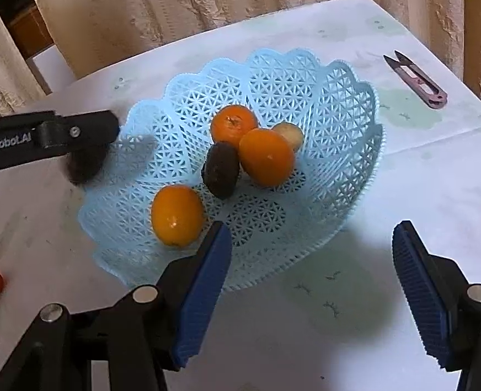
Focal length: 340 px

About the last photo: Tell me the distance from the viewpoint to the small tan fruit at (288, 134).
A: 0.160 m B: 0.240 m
B: 0.240 m
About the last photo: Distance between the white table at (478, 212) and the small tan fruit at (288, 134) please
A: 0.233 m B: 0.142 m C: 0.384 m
B: 0.142 m
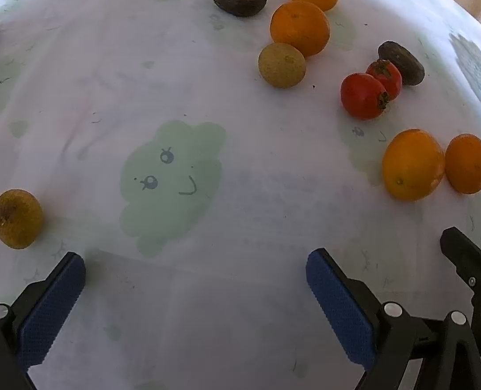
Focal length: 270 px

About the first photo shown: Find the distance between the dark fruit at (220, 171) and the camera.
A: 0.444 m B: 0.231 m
B: 0.231 m
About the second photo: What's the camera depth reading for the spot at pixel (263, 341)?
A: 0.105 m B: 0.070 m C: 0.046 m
A: 0.105 m
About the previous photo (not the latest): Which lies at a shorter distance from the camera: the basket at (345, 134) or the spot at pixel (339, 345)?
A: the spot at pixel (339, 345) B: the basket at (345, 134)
A: the spot at pixel (339, 345)
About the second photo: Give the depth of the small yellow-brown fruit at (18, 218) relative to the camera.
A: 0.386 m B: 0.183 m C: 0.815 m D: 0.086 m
D: 0.086 m
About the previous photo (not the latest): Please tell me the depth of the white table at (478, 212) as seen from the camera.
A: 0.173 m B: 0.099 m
A: 0.173 m
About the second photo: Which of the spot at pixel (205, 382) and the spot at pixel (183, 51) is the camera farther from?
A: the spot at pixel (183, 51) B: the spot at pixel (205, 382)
A: the spot at pixel (183, 51)
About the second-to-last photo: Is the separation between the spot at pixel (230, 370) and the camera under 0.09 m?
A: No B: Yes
A: No
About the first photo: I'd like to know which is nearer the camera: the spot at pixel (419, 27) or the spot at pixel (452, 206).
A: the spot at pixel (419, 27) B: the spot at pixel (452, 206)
B: the spot at pixel (452, 206)
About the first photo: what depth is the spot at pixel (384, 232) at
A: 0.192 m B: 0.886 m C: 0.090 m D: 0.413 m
A: 0.192 m
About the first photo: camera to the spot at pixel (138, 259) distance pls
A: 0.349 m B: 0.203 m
B: 0.203 m
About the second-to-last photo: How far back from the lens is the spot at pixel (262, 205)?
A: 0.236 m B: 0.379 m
A: 0.236 m
